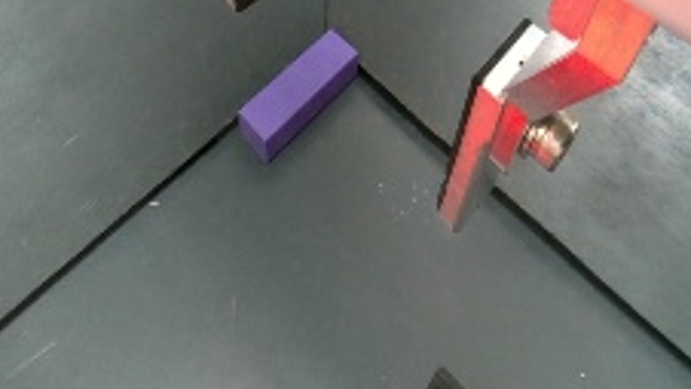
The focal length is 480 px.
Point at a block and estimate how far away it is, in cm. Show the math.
Position in the image: (319, 75)
Edge pixels: (249, 141), (347, 44)
Size in pixels = √((347 − 249)² + (141 − 44)²) = 138 px
True size ≈ 10.2 cm
Depth = focal length × true size / size in pixels = 480 × 10.2 / 138 = 35.5 cm
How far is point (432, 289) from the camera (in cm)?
31.5
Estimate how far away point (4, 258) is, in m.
0.296
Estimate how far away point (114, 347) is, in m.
0.296
